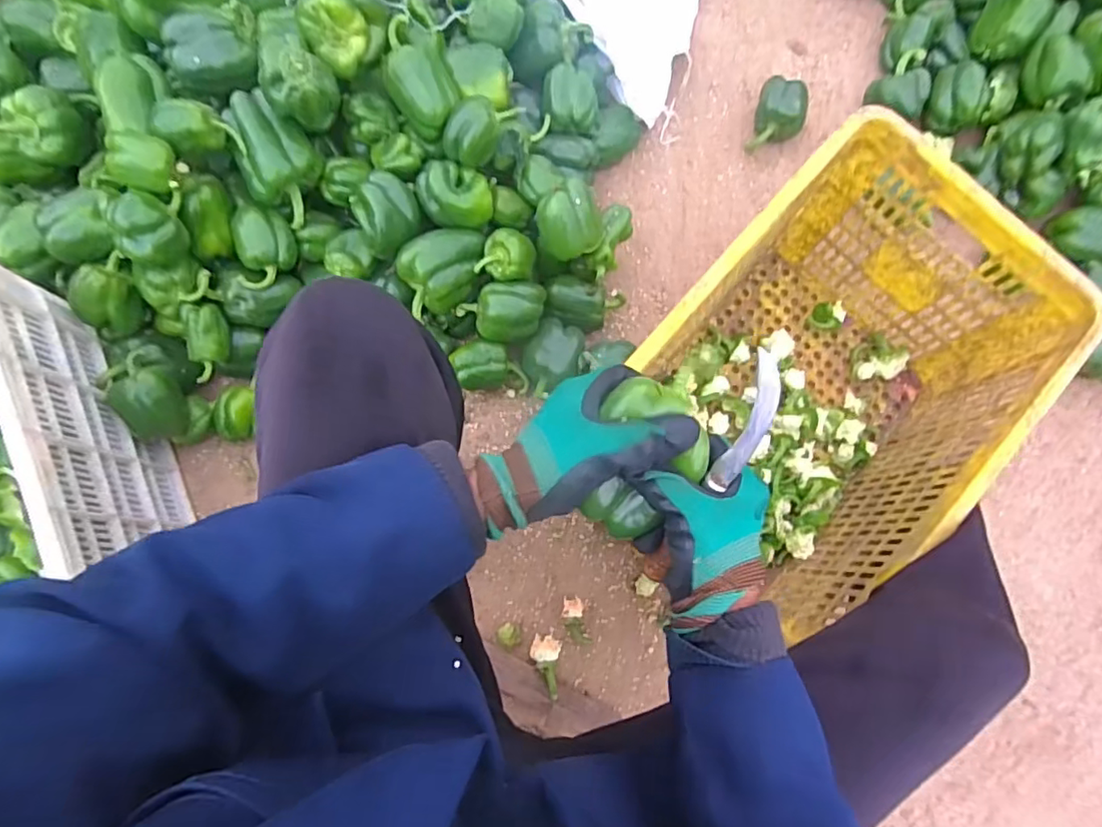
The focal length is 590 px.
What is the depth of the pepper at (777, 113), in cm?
85.6
